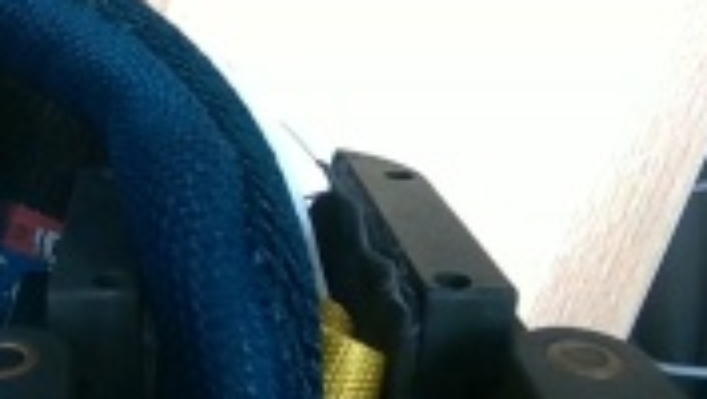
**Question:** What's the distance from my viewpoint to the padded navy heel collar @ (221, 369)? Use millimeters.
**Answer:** The camera is 72 mm from the padded navy heel collar @ (221, 369).

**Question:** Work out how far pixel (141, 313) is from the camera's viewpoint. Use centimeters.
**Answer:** Its depth is about 7.6 cm.

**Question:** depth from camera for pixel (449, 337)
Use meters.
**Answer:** It's roughly 0.082 m from the lens.

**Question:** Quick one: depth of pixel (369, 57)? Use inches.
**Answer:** It's 6.5 in away.

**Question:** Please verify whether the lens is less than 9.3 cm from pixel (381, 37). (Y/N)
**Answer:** N

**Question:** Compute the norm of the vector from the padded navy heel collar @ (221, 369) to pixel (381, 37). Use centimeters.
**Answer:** That's roughly 10.4 cm.

